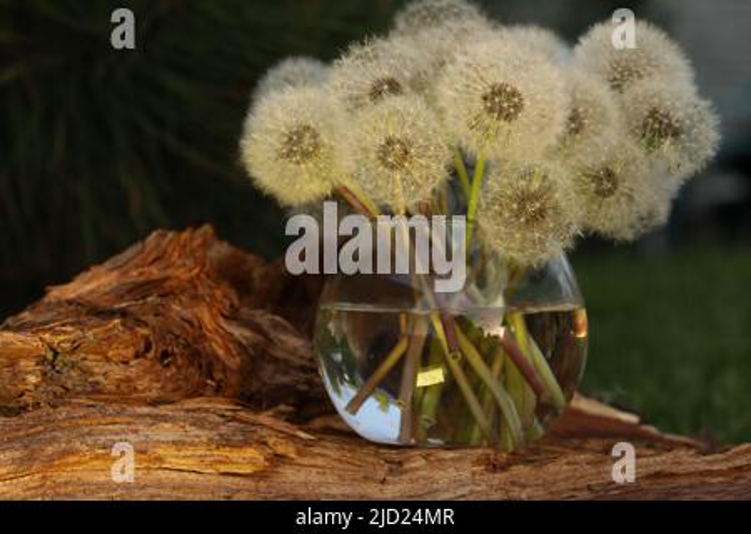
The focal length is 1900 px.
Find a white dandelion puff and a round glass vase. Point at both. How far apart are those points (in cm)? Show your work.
White dandelion puff: pixel (503, 100), depth ≈ 71.4 cm
Round glass vase: pixel (454, 352), depth ≈ 73.9 cm
Offset across the image ≈ 9.7 cm
Depth offset = 73.9 − 71.4 = 2.5 cm
Distance = √(offset across the image² + depth offset²) = √(9.7² + 2.5²) = 10.0 cm
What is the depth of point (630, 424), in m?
0.89
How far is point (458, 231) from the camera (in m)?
0.75
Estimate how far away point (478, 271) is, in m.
0.75
